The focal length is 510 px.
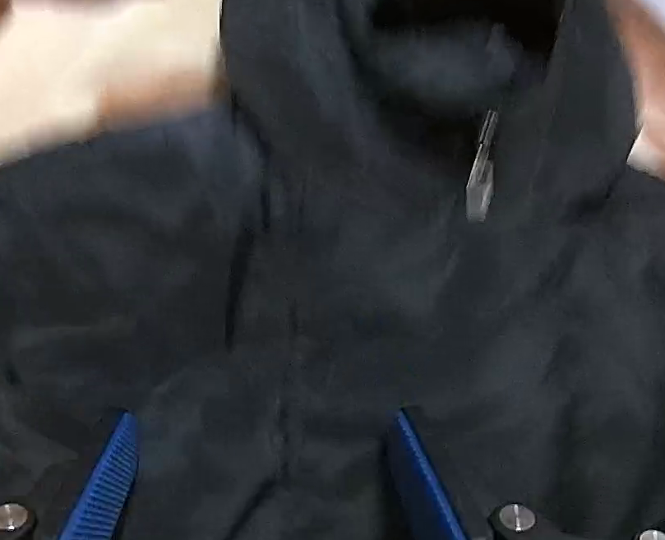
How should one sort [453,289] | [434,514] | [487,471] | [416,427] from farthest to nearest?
1. [453,289]
2. [487,471]
3. [416,427]
4. [434,514]

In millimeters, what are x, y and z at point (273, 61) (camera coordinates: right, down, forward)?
(-25, -96, 218)

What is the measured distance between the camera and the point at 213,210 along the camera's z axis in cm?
14.7

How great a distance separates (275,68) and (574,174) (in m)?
0.159

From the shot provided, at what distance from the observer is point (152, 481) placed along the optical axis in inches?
4.29

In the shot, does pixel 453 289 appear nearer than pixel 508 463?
No

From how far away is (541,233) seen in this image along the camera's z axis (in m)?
0.209

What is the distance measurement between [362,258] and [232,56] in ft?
0.434

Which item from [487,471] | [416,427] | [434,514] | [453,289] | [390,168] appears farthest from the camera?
[390,168]

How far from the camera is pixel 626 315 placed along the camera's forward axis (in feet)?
0.618

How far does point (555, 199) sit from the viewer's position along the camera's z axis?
0.770 ft

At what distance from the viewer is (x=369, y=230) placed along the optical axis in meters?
0.168

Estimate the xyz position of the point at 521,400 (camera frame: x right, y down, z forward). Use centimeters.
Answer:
(6.2, 4.1, 15.1)

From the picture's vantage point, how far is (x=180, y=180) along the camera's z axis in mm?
152

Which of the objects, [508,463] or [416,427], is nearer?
[416,427]

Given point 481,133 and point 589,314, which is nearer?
point 589,314

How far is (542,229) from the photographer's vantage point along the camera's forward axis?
0.698 ft

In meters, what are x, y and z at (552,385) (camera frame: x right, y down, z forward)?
(0.076, 0.038, 0.158)

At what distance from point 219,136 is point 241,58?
0.049 meters

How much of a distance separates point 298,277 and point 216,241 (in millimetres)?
26

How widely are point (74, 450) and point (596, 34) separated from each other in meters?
0.339

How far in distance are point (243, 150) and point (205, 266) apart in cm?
8.1

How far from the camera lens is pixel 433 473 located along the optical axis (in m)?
0.092
